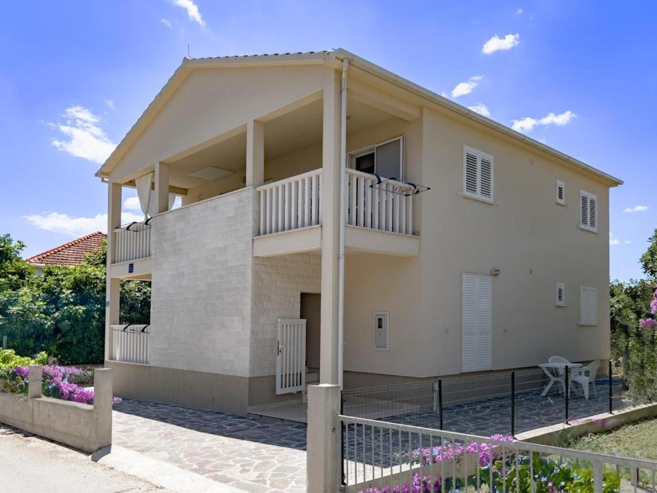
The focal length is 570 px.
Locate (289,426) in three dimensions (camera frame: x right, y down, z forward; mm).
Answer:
(-700, 3242, 10391)

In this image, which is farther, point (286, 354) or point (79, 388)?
point (286, 354)

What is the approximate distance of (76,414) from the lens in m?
9.31

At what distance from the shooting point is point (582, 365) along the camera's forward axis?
13.3m

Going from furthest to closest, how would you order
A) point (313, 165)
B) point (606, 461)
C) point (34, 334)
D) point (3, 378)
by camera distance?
point (34, 334) → point (313, 165) → point (3, 378) → point (606, 461)

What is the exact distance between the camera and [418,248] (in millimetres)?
11546

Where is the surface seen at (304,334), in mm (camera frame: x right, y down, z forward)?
(-518, 1939, 12643)

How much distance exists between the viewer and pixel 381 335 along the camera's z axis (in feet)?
39.6

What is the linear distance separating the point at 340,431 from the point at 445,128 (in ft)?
26.6

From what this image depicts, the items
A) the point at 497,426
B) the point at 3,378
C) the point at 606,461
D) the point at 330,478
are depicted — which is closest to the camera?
the point at 606,461

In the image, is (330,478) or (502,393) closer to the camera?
(330,478)

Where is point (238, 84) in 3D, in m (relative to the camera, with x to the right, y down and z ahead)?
(-2.00, -3.60, 12.74)

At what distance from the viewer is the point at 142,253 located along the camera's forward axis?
1599cm

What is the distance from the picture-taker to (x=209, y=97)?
44.8 ft

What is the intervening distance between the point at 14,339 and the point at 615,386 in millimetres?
16942

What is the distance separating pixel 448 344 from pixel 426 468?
19.9 feet

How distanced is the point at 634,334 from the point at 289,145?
9.29m

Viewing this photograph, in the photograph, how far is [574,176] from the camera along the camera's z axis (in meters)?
16.5

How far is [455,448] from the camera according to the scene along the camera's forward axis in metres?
5.44

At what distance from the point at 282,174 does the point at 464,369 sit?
692cm

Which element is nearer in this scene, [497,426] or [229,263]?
[497,426]

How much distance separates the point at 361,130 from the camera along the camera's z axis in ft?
42.8

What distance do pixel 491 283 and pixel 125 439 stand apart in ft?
27.3
